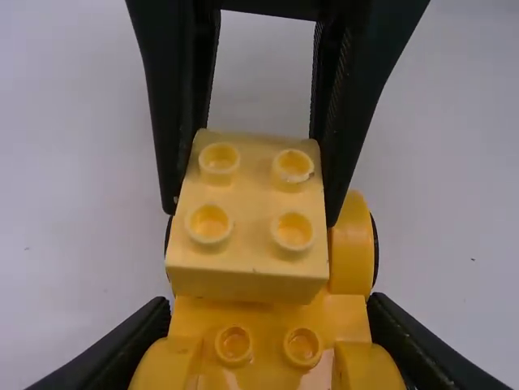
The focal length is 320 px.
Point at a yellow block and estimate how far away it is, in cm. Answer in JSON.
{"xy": [249, 240], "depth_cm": 6.6}
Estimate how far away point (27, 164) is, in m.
0.142
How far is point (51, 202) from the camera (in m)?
0.130
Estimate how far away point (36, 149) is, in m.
0.148
